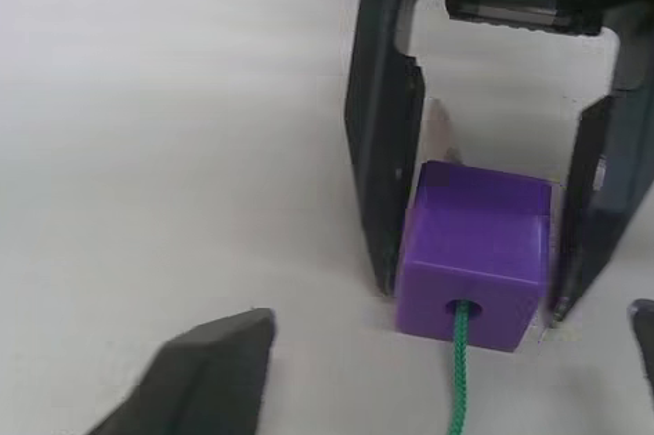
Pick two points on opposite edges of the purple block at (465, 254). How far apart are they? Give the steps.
Real size ~ 2.8 cm
Opposite edges: (404, 244), (549, 270)
Size in pixels = sqrt((549 - 404)**2 + (270 - 244)**2) = 147 px
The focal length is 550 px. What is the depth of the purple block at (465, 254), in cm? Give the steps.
Distance = focal length * real size / size in pixels = 550 * 2.8 / 147 = 10.5 cm
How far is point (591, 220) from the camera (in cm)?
11.1
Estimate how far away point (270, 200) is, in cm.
14.4
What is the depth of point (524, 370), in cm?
12.1
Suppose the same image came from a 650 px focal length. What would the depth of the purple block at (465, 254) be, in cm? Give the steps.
Distance = focal length * real size / size in pixels = 650 * 2.8 / 147 = 12.4 cm
